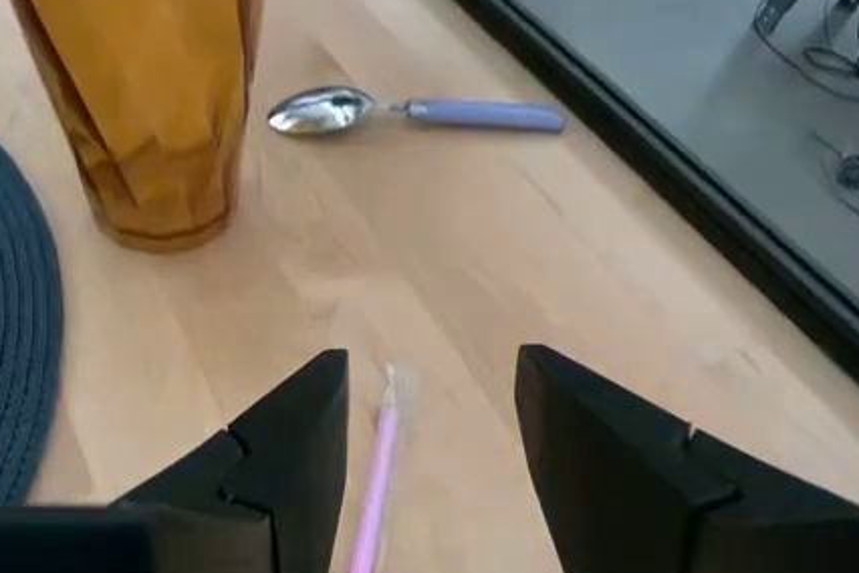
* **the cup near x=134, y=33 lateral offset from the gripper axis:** 7.8 cm to the left
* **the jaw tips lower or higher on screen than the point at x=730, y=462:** higher
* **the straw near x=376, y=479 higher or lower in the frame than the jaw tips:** lower
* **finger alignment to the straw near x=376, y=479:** 0.7 cm to the left; 9.1 cm down
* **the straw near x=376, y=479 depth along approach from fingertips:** 8.6 cm
